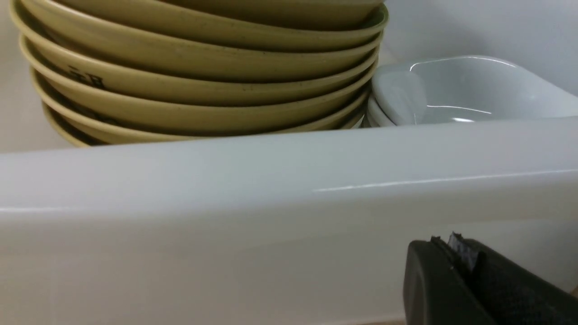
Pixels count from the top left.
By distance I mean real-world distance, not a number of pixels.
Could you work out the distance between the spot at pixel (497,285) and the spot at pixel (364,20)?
16.3 centimetres
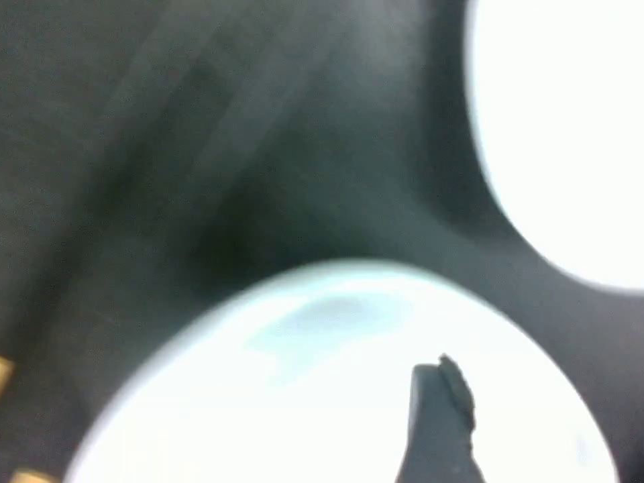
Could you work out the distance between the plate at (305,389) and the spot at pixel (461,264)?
5.8 centimetres
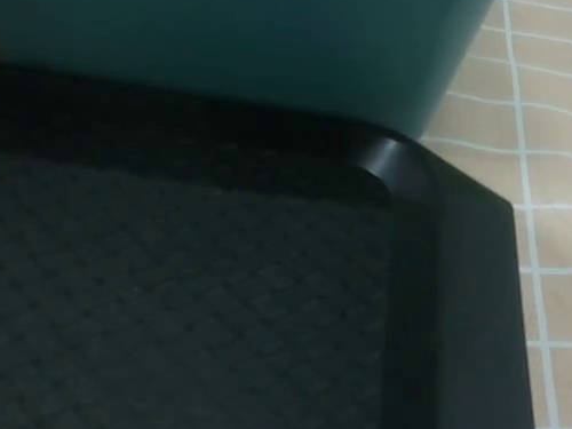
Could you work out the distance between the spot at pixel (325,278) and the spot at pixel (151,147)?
9.1 centimetres
